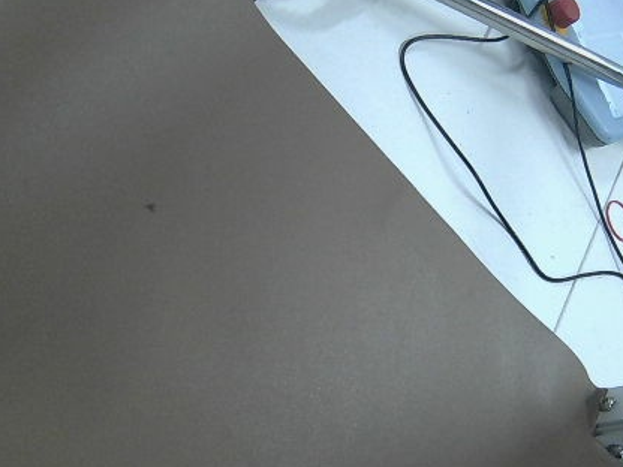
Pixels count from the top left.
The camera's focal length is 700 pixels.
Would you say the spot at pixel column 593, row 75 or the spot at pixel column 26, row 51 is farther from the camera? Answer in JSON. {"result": "spot at pixel column 593, row 75"}
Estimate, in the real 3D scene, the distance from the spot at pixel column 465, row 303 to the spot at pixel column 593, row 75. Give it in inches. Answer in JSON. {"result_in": 15.1}
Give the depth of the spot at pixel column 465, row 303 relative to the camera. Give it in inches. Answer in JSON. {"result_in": 13.9}
